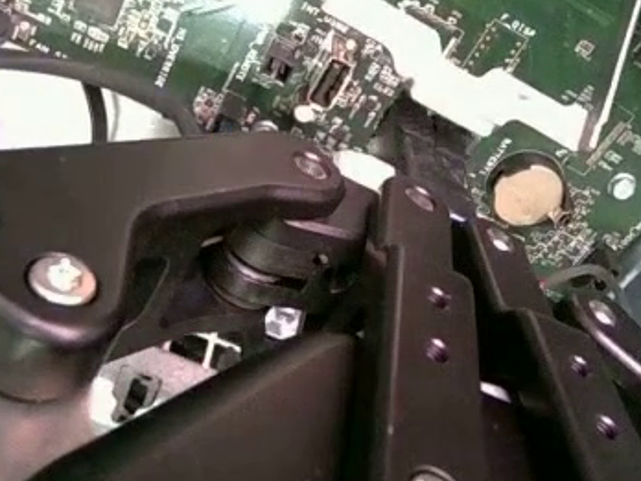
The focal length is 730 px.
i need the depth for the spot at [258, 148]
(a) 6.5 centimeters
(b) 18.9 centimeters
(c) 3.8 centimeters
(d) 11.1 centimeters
d
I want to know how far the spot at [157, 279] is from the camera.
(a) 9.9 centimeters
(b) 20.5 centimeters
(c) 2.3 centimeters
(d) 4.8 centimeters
a
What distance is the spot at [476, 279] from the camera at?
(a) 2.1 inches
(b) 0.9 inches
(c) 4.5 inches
c
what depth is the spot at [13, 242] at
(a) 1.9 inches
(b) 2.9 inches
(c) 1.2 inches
b
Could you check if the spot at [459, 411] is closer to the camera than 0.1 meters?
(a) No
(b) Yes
b
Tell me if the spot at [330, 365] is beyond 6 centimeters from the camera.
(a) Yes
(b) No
a
